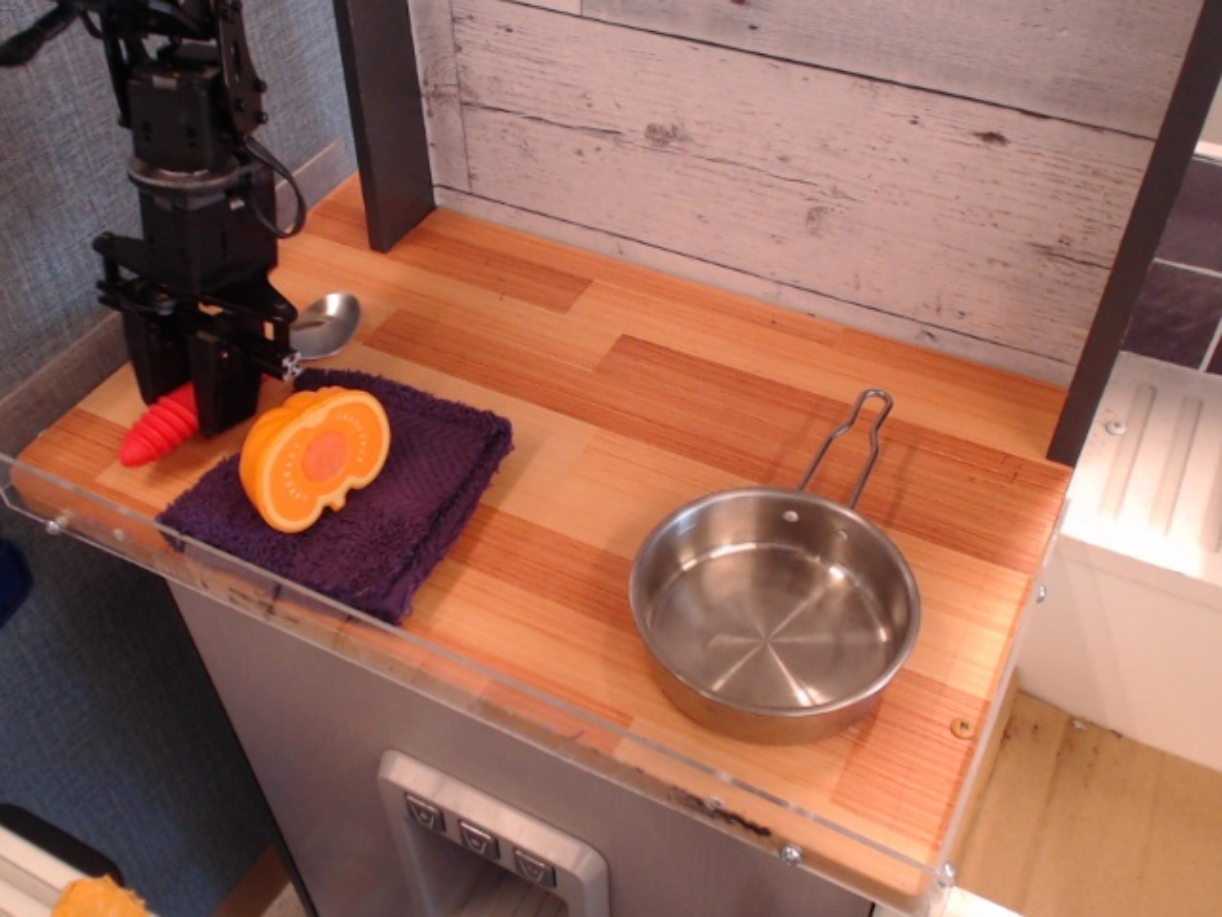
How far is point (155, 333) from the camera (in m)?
0.478
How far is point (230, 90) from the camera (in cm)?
41.8
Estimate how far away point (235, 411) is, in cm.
48.7
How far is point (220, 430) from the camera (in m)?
0.478
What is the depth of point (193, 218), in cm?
43.6
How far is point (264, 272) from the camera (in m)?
0.472
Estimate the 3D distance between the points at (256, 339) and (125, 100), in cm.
9.9
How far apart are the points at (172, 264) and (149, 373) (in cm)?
5.6
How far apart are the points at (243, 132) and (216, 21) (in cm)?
4.6
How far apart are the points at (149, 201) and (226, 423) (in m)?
0.092
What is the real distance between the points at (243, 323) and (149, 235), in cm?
4.8
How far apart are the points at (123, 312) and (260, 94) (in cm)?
10.5
